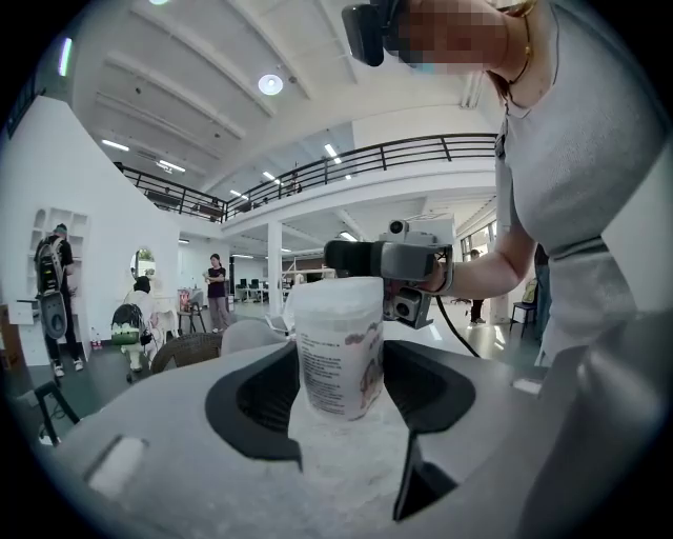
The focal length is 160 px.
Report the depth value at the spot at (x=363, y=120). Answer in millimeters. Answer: 3017 mm from the camera.
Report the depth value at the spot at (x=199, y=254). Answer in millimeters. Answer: 4198 mm from the camera.
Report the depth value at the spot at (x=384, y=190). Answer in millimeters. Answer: 2589 mm from the camera.
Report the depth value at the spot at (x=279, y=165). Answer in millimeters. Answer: 5973 mm from the camera.
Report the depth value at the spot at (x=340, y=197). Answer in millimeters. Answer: 2869 mm from the camera.
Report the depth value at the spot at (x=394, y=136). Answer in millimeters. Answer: 2776 mm from the camera.
